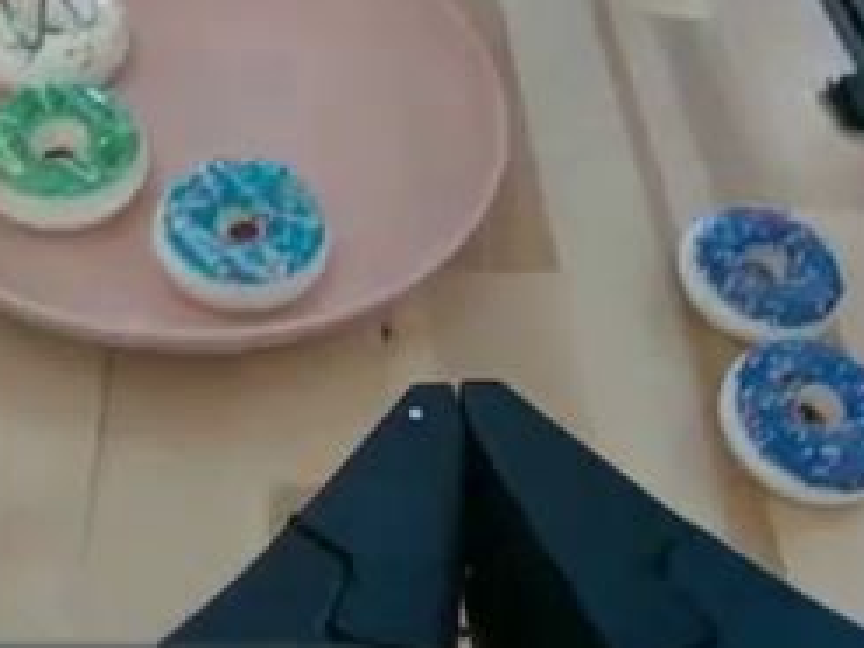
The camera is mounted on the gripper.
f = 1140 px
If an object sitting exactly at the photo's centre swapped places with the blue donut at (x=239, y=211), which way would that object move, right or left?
left
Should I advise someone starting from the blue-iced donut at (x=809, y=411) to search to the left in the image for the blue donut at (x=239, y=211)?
yes
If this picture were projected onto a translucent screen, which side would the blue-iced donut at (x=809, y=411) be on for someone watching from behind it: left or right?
left
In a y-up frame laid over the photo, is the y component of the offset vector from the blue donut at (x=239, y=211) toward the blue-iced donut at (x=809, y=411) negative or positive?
negative
